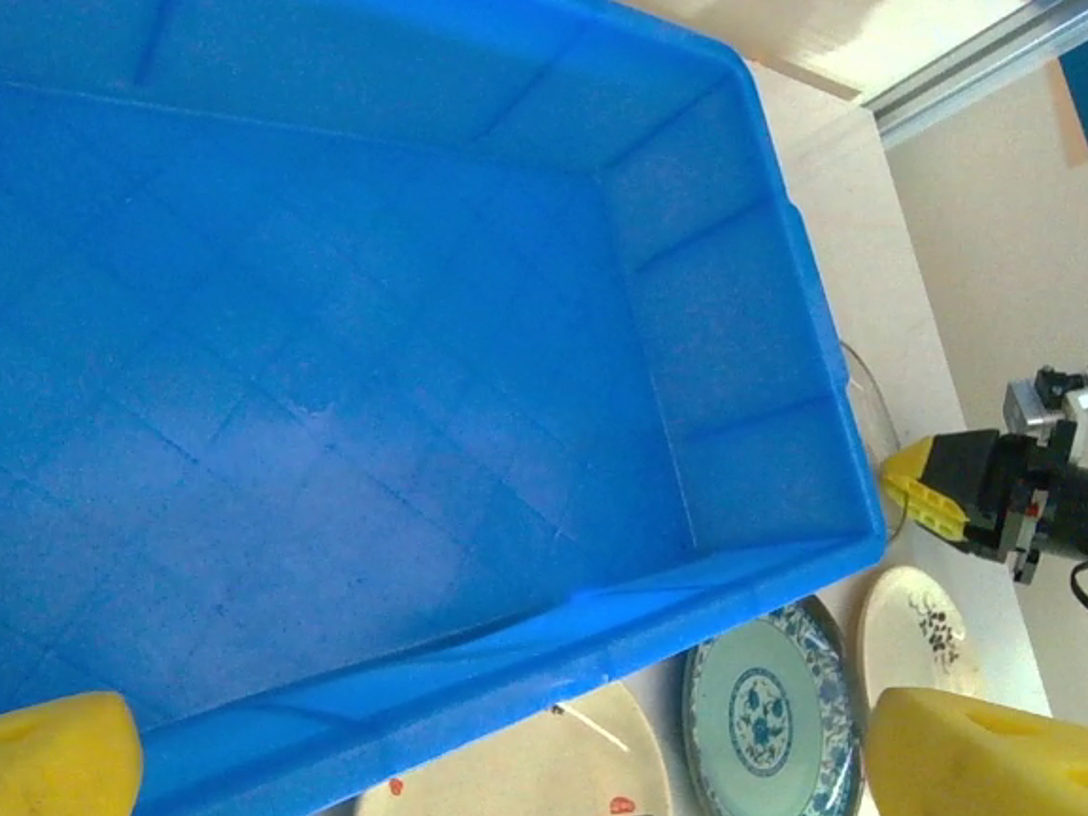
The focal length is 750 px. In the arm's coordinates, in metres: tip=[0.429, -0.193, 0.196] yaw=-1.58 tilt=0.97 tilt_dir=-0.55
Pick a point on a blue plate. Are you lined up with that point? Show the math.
Blue plate: at (771, 722)
Where the gripper would land if it went straight down: (177, 719)
Gap right in the image ~ 0.306 m
Gap up in the image ~ -0.005 m
Image right, in the arm's axes = (cos(yaw), sin(yaw)) = (cos(-1.58), sin(-1.58)) = (-0.009, -1.000)
Image up, in the arm's axes = (-sin(yaw), cos(yaw)) = (1.000, -0.009)
Move = gap right * image right + gap up * image up = 0.306 * (-0.009, -1.000) + (-0.005) * (1.000, -0.009) = (-0.008, -0.306) m
Goal = tip + move = (0.429, -0.193) + (-0.008, -0.306) = (0.421, -0.499) m
Distance to move = sqrt((-0.008)**2 + (-0.306)**2) = 0.306 m
Lined up (within 0.02 m)? 0.306 >= 0.02, so no
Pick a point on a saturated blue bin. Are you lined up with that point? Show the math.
Saturated blue bin: at (363, 367)
Where the gripper would land if it went straight down: (177, 719)
Gap right in the image ~ 0.057 m
Gap up in the image ~ 0.131 m
Image right, in the arm's axes = (cos(yaw), sin(yaw)) = (cos(-1.58), sin(-1.58)) = (-0.009, -1.000)
Image up, in the arm's axes = (-sin(yaw), cos(yaw)) = (1.000, -0.009)
Move = gap right * image right + gap up * image up = 0.057 * (-0.009, -1.000) + 0.131 * (1.000, -0.009) = (0.130, -0.058) m
Goal = tip + move = (0.429, -0.193) + (0.130, -0.058) = (0.559, -0.251) m
Distance to move = sqrt(0.130**2 + (-0.058)**2) = 0.142 m
Lined up (within 0.02 m)? 0.142 >= 0.02, so no
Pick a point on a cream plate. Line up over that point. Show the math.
Cream plate: at (548, 813)
Where the gripper would land if it went straight down: (177, 719)
Gap right in the image ~ 0.151 m
Gap up in the image ~ -0.037 m
Image right, in the arm's axes = (cos(yaw), sin(yaw)) = (cos(-1.58), sin(-1.58)) = (-0.009, -1.000)
Image up, in the arm's axes = (-sin(yaw), cos(yaw)) = (1.000, -0.009)
Move = gap right * image right + gap up * image up = 0.151 * (-0.009, -1.000) + (-0.037) * (1.000, -0.009) = (-0.038, -0.151) m
Goal = tip + move = (0.429, -0.193) + (-0.038, -0.151) = (0.391, -0.344) m
Distance to move = sqrt((-0.038)**2 + (-0.151)**2) = 0.156 m
Already lined up (within 0.02 m)? 0.156 >= 0.02, so no
